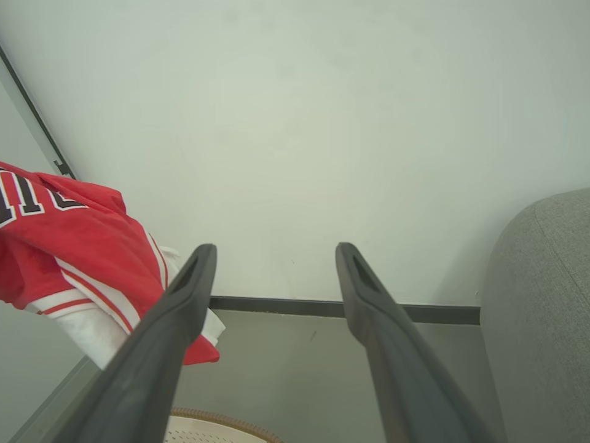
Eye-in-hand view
Operator: what is distance of point 389,264 to the camera
(Unit: cm)
Robot: 59.2
Operator: what is distance of point 395,355 to the camera
(Unit: cm)
Robot: 6.6
Operator: what is distance of point 59,16 to the camera
(Unit: cm)
Robot: 51.2
Operator: what is distance of point 455,198 to the camera
(Unit: cm)
Robot: 48.5
Operator: what is distance of point 490,110 to the camera
(Unit: cm)
Robot: 40.7
Operator: what is distance of point 455,295 to the camera
(Unit: cm)
Robot: 58.3
Operator: Tell me how far into the scene point 270,82 sits, measured from the camera. (Unit: cm)
Robot: 47.5
Operator: How far from point 395,355 is point 490,110? (Unit: cm)
Robot: 45.7
